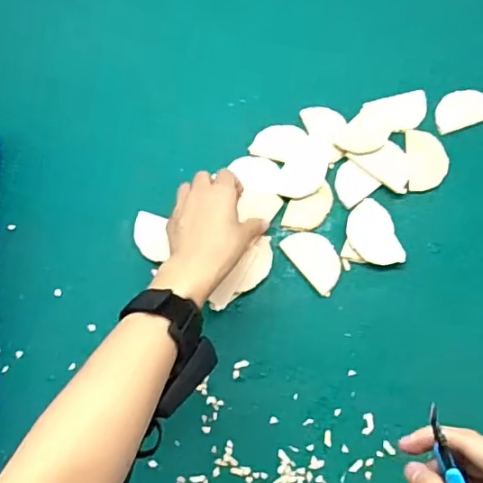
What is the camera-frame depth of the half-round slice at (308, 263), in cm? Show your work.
Edge pixels: (282, 239), (330, 294)
True size across the view ≈ 7.5 cm
Size in the image = √((330 − 282)² + (294 − 239)²) = 73 px
Focal length ≈ 520 px
Distance = focal length × true size / size in the image = 520 × 7.5 / 73 = 53.4 cm
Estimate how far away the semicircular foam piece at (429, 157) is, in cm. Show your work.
Edge pixels: (424, 131), (424, 191)
True size across the view ≈ 6.5 cm
Size in the image = 191 − 131 = 60 px
Distance = focal length × true size / size in the image = 520 × 6.5 / 60 = 56.3 cm
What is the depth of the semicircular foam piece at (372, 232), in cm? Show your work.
Edge pixels: (364, 198), (391, 265)
True size across the view ≈ 7.4 cm
Size in the image = √((391 − 364)² + (265 − 198)²) = 72 px
Distance = focal length × true size / size in the image = 520 × 7.4 / 72 = 53.4 cm
